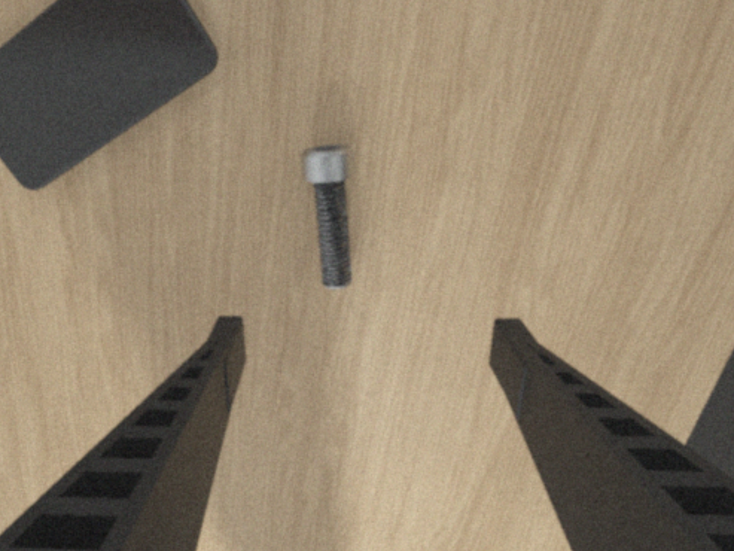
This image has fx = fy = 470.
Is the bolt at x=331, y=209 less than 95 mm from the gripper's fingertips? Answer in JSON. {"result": false}
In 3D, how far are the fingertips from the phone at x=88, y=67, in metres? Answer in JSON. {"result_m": 0.236}
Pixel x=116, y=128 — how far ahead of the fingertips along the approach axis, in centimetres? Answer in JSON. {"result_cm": 15.7}
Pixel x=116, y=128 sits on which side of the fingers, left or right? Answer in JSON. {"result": "left"}
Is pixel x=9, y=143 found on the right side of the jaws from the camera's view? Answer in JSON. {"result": false}
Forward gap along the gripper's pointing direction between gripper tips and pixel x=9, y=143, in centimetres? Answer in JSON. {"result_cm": 16.2}
